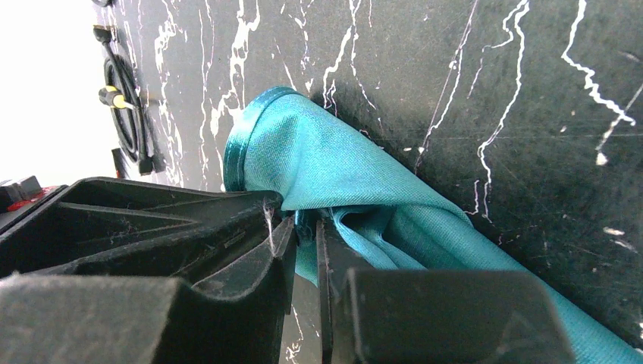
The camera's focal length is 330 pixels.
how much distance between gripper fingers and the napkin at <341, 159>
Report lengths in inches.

approx. 1.7 inches

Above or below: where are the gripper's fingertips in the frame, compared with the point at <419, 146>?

below

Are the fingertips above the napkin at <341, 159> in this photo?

no

